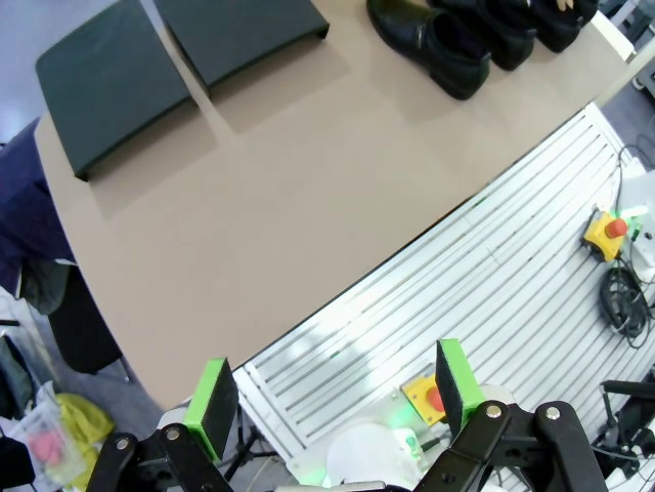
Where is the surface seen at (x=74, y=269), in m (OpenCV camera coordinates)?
(-0.829, 0.054, 1.011)

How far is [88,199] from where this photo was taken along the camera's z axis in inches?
20.16

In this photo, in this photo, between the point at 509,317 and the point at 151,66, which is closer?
the point at 151,66

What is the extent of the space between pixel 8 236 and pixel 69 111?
0.64 metres

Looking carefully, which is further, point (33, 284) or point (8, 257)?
point (33, 284)

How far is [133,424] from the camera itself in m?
1.32

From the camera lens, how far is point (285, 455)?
594 millimetres

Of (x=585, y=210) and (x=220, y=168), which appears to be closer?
(x=220, y=168)

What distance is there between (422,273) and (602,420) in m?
0.56

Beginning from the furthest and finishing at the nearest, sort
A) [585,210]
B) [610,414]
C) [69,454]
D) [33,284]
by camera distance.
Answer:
[69,454], [33,284], [585,210], [610,414]

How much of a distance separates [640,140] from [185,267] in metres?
2.41

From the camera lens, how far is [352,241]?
1.694 feet

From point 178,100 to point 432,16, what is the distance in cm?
40.3

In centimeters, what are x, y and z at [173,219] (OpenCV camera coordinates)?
(-22.8, -4.8, 51.2)

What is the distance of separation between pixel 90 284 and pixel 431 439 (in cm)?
61.6

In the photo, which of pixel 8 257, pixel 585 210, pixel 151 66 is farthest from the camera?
pixel 8 257

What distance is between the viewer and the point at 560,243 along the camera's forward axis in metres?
0.67

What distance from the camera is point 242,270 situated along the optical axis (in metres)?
0.50

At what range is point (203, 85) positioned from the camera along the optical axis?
53.3 centimetres

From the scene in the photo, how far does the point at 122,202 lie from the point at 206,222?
0.15 meters

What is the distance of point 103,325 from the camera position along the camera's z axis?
0.97 m

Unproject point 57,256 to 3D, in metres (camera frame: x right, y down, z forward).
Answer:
(-0.879, 0.014, 0.980)

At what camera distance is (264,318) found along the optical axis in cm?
49.5
